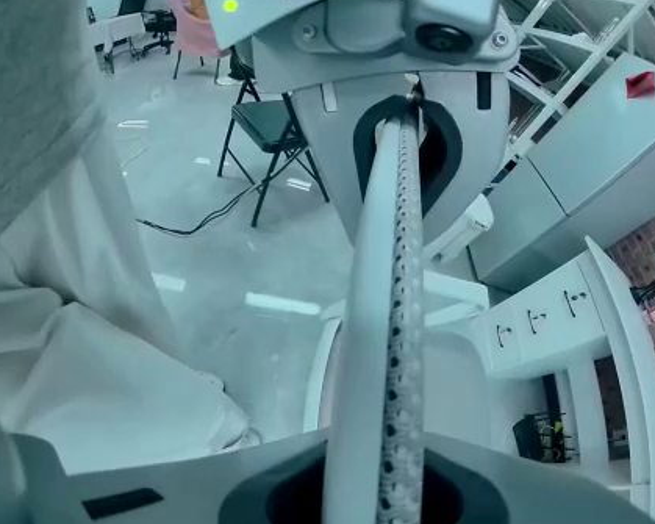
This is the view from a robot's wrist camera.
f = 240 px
Prompt: What depth does the camera see point (219, 244) at?
Response: 103.9 centimetres

Prompt: Given point (246, 216) and point (271, 366), return the one closer to the camera.
Response: point (271, 366)

Prompt: How far off is point (546, 271) from whoever took this picture?
Response: 108.5 centimetres

Prompt: For this image, determine the depth of point (543, 276).
Response: 112.7 centimetres

